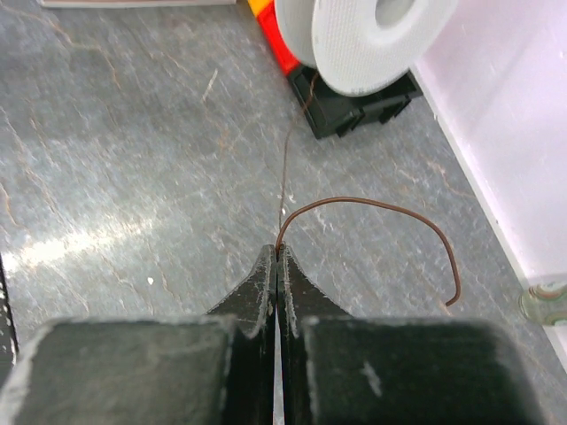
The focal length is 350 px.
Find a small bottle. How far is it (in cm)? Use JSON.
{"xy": [542, 301], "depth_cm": 52.4}
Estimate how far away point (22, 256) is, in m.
0.409
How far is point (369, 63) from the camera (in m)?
0.366
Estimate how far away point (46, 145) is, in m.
0.454
